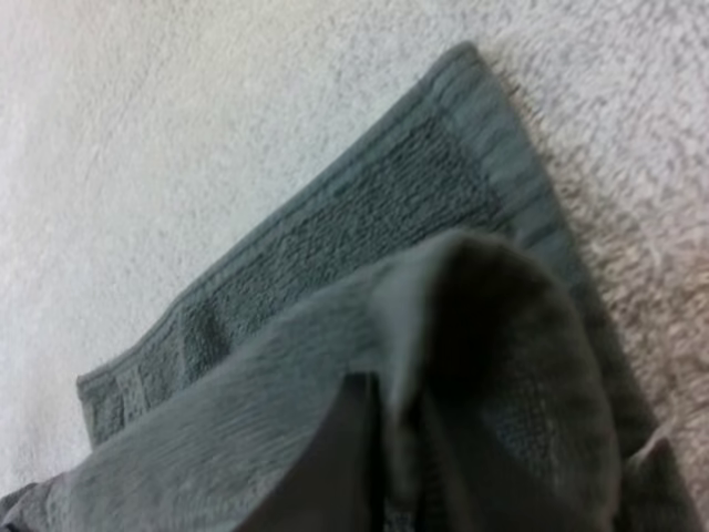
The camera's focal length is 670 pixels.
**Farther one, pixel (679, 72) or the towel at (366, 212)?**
The towel at (366, 212) is further.

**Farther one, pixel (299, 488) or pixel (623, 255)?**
Pixel (623, 255) is further.

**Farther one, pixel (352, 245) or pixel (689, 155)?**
Pixel (352, 245) is further.

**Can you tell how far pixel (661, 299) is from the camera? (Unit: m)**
The camera is 0.121 metres from pixel (661, 299).

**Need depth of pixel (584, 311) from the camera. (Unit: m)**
It's 0.108 metres away.

